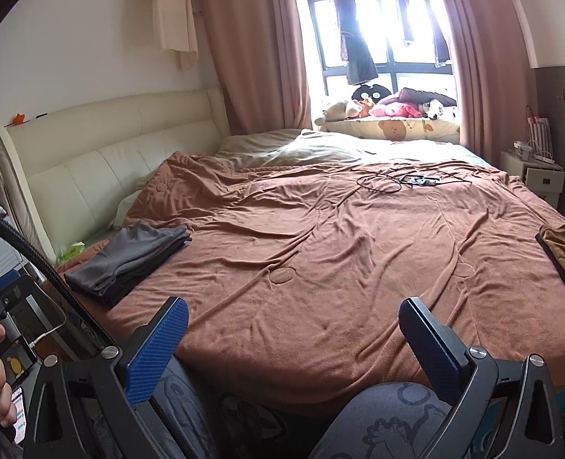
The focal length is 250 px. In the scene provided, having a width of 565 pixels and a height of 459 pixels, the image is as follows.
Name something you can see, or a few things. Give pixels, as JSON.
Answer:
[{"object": "bed", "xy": [337, 261]}]

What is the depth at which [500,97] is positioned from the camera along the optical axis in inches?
42.64

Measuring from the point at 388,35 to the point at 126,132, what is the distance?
2.239 m

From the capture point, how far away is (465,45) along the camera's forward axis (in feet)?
3.309

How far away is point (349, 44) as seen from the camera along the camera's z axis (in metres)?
1.602

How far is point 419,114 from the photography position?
1569mm

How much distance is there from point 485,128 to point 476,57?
1.624 ft

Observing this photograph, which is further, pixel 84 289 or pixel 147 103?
pixel 147 103

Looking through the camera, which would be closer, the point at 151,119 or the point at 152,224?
the point at 152,224

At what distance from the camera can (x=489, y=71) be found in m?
1.032

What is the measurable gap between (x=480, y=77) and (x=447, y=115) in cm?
43.3

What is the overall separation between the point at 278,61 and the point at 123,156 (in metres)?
1.165

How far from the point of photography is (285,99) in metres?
1.611

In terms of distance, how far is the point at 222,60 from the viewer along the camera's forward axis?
1.570 meters

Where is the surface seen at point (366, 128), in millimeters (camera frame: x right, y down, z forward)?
(584, -703, 1640)

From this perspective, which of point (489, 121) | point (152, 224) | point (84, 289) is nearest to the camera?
point (84, 289)

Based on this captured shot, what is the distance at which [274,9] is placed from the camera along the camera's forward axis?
1.299 metres

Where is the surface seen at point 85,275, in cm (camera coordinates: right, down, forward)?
(-55.3, 13.3, 55.7)
